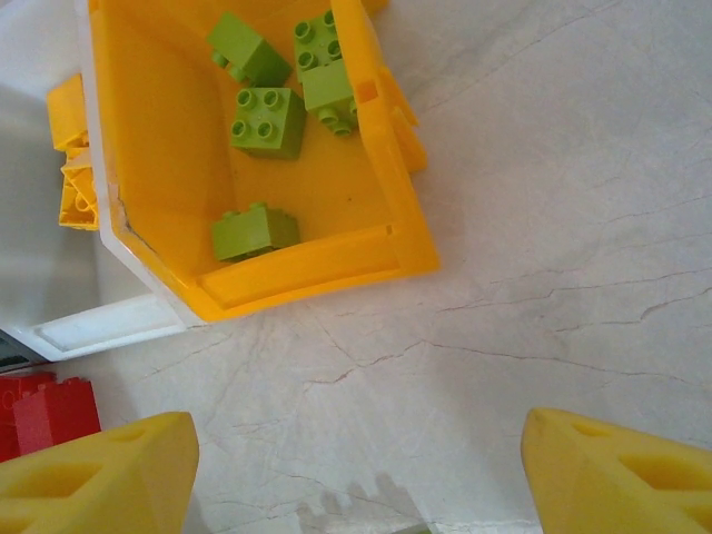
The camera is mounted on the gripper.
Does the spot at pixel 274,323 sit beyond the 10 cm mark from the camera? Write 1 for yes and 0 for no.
1
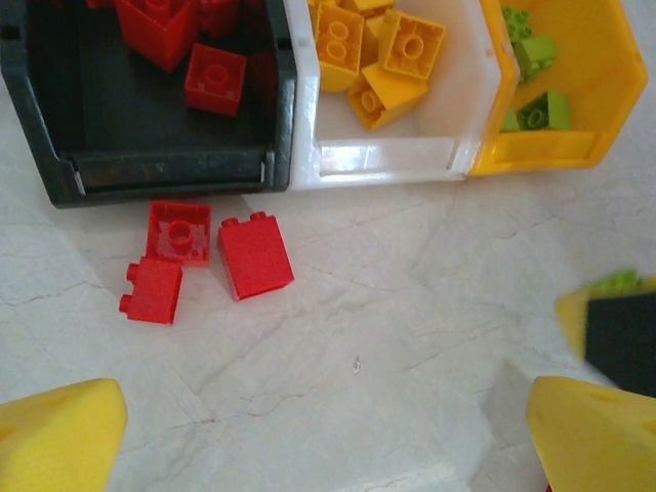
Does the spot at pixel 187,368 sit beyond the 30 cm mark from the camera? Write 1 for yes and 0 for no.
0
